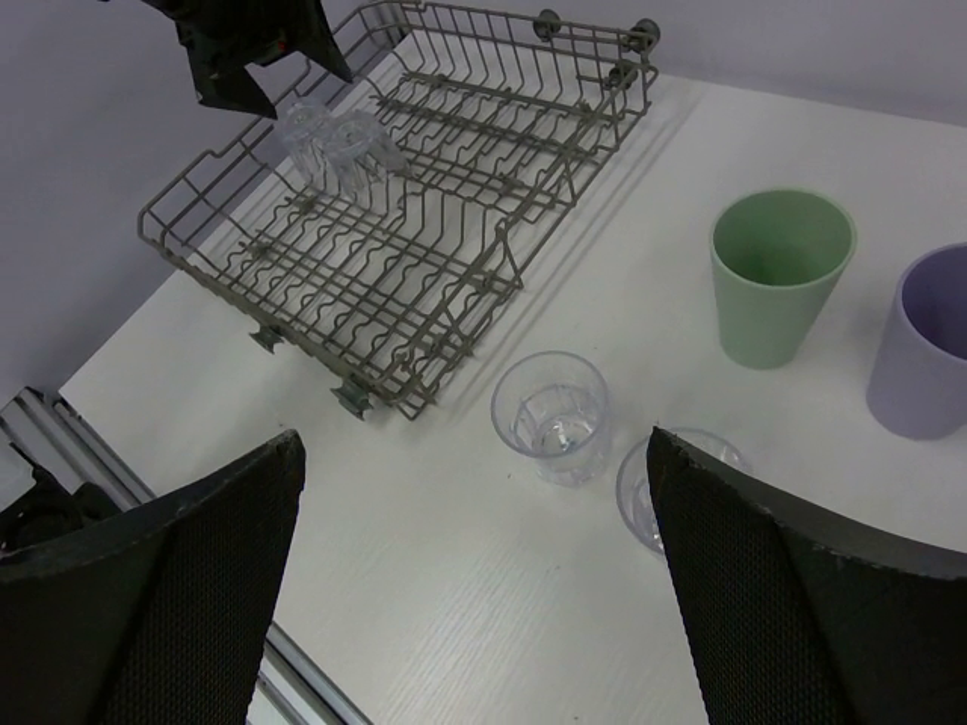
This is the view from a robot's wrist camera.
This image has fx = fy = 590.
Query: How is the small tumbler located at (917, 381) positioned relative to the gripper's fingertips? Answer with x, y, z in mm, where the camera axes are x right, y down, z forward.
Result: 265, -10, 203
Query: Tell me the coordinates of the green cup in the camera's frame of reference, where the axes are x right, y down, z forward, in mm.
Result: 221, -89, 427
